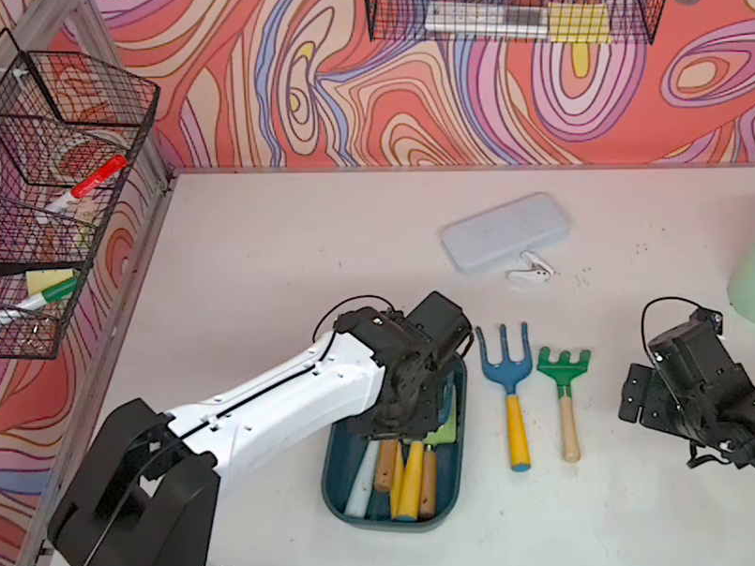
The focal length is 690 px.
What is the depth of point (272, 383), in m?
0.522
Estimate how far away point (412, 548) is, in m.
0.831
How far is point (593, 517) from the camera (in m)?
0.854
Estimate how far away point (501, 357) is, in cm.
99.5
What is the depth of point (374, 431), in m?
0.754
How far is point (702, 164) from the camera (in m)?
1.270
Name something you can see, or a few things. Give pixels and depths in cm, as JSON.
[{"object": "blue rake yellow handle", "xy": [513, 374], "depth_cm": 97.2}, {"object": "green rake wooden handle", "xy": [565, 371], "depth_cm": 97.4}, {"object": "white pencil case", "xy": [496, 234], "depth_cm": 112.1}]
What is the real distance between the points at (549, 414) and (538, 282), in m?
0.216
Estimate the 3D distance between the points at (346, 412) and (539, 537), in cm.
39.9
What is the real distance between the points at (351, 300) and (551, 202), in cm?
47.4
